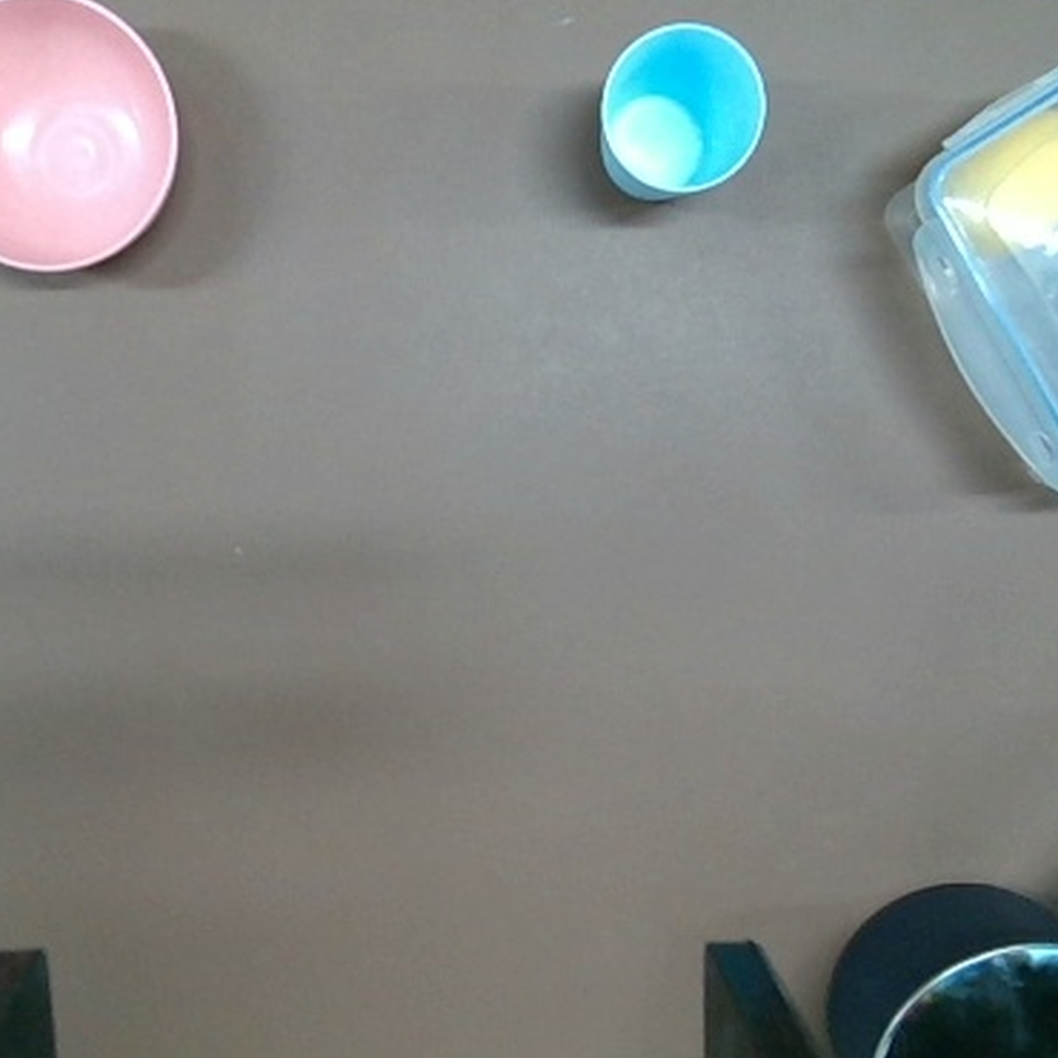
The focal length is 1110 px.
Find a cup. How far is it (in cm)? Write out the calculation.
Pixel: (687, 92)
Endpoints: (683, 24), (683, 193)
Apparent size = 193 - 24 = 169 px
Real size ≈ 8.4 cm
Depth = focal length × real size / apparent size = 1110 × 8.4 / 169 = 55.2 cm
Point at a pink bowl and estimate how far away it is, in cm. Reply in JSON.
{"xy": [38, 101], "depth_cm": 57.4}
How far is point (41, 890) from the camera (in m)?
0.654
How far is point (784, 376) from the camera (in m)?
0.605
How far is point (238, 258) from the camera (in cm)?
60.0
